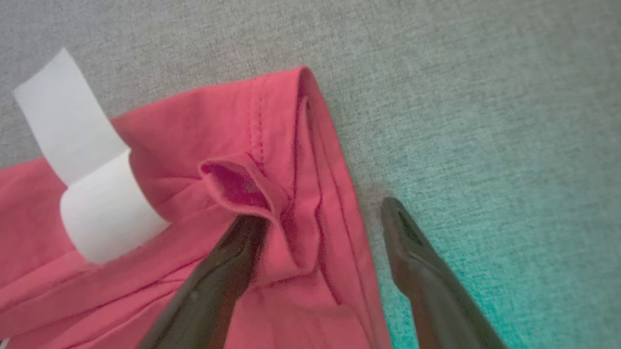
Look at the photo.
**camera distance: the point at (178, 314) less than the point at (291, 139)? Answer yes or no.**
yes

**Can you tell how far the point at (281, 220) is from the camera in cm? No need to be exact.**
9 cm

**How far into the scene is the point at (110, 270), counting from the camera in cm? No need to be exact.**
10 cm

**How much distance separates the camera from the point at (162, 324) in cm? No need to be exact.**
6 cm

**I'm wondering how far the point at (291, 139) is from the point at (281, 220). I need it in cm. No need to be exact.**
3 cm

**Estimate the distance between the camera and the point at (202, 131). I need it in cm. No need to be exact.**
10 cm

**Let me know the depth of the point at (562, 211). I need it in cm. No need to be exact.**
8 cm

